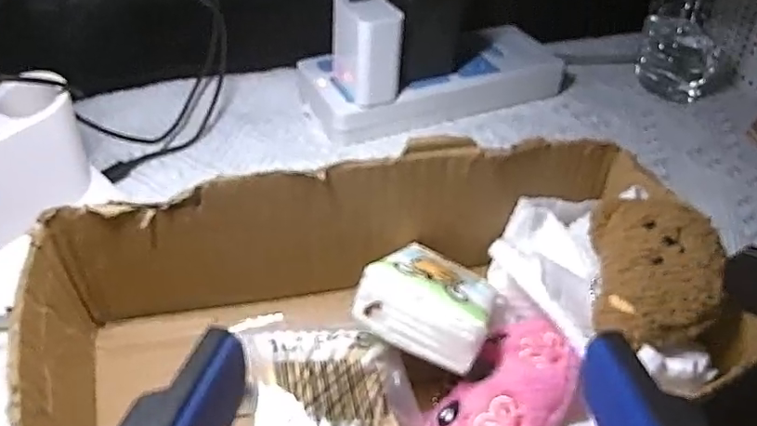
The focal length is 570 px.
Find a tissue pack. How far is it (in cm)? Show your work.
Pixel: (428, 306)
Opposite edges: (363, 271), (487, 338)
Span in pixels = √((487 − 363)² + (338 − 271)²) = 141 px
Real span ≈ 4.9 cm
Depth = focal length × real span ÷ span in pixels = 570 × 4.9 ÷ 141 = 19.8 cm
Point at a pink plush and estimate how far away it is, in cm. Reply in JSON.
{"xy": [507, 404], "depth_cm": 18.6}
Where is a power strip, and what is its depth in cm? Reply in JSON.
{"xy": [433, 87], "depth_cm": 36.9}
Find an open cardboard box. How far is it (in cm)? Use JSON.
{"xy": [71, 283], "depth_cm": 19.9}
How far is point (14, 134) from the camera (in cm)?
22.2
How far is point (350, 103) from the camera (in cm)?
35.0
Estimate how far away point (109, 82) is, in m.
0.36
